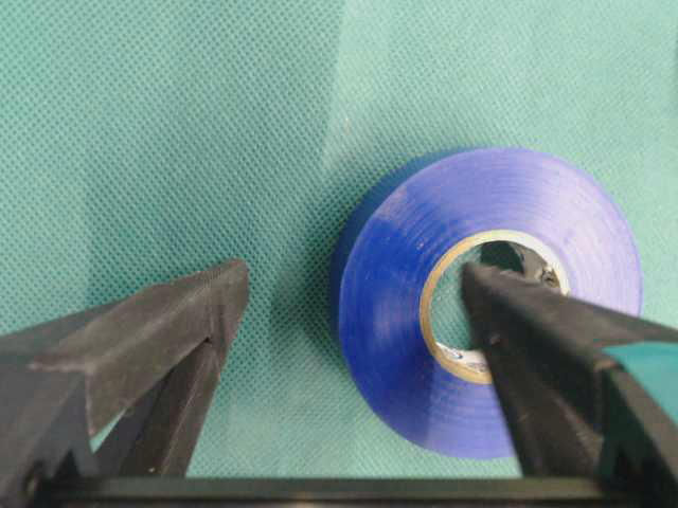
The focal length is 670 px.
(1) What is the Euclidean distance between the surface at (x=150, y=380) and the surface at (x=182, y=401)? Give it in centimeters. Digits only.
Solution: 2.0
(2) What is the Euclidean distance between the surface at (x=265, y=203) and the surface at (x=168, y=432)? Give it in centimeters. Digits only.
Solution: 5.9
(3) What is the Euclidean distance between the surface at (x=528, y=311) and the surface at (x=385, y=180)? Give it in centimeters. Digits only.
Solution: 5.5
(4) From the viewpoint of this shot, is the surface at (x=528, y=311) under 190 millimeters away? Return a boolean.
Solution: true
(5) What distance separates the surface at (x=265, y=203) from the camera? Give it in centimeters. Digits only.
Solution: 16.1
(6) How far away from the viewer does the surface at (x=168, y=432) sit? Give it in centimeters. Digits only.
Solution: 12.6
